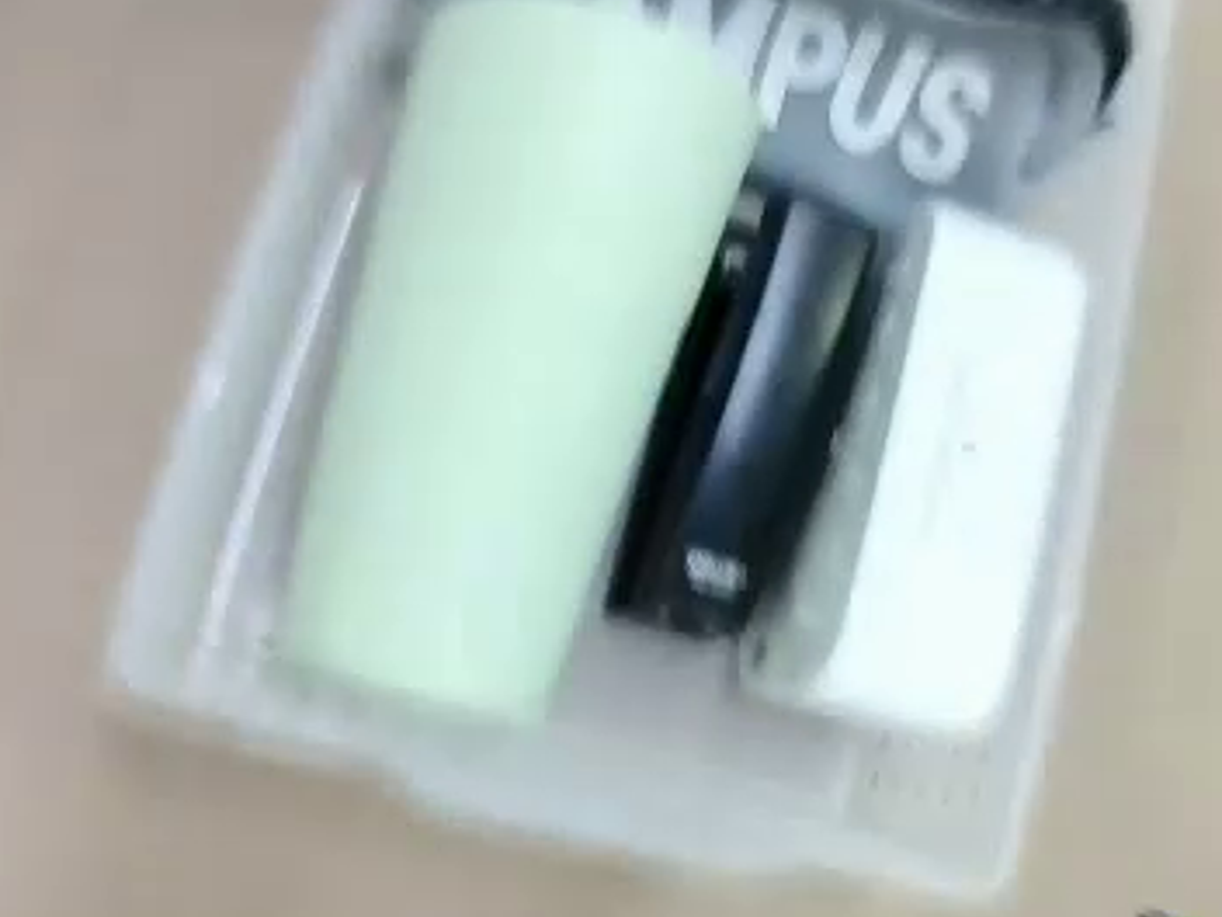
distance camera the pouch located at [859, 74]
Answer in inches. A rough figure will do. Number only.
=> 13
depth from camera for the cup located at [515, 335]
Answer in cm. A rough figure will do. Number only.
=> 26
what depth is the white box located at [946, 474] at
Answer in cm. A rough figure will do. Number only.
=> 31
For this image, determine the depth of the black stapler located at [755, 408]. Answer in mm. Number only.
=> 317
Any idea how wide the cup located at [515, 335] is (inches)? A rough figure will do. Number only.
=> 3
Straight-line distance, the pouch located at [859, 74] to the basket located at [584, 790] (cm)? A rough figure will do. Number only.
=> 21
